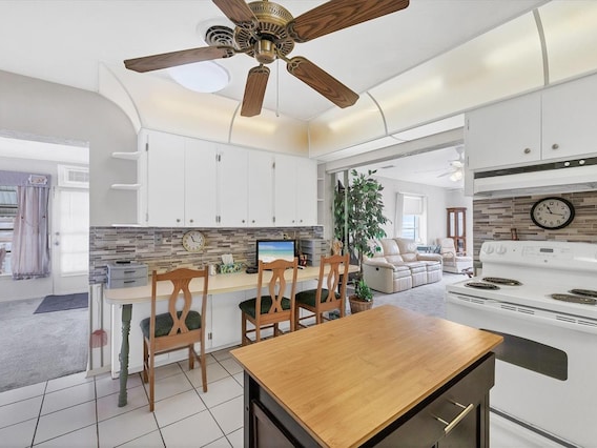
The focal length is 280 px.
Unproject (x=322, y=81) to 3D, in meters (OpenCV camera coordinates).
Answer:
(0.14, -0.84, 1.64)

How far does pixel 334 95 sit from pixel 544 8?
1.40 m

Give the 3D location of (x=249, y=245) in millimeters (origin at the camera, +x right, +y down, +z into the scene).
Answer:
(-630, 278, 3583)

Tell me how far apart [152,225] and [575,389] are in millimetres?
3334

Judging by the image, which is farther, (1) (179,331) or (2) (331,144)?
(2) (331,144)

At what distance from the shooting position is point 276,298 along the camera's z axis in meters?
2.90

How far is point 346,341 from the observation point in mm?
1245

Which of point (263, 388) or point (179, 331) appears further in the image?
point (179, 331)

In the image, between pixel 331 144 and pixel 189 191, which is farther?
pixel 331 144

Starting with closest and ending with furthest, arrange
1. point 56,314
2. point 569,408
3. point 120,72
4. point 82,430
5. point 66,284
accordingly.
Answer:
point 569,408, point 82,430, point 120,72, point 56,314, point 66,284

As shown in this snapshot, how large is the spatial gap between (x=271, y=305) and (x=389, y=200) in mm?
5679

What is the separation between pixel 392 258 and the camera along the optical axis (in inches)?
249

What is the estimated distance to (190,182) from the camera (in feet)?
9.58

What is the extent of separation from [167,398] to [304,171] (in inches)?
114

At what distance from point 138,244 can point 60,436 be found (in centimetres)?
160

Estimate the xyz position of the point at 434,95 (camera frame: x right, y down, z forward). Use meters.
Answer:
(1.20, -1.14, 2.44)

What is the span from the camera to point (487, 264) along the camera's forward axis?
247 cm

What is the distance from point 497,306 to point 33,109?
13.4 feet

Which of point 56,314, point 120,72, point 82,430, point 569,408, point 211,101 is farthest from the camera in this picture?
point 56,314

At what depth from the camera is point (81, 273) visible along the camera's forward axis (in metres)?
5.63

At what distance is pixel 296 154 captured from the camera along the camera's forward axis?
374cm

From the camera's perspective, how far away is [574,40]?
1759 mm

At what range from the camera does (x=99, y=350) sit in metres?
2.63
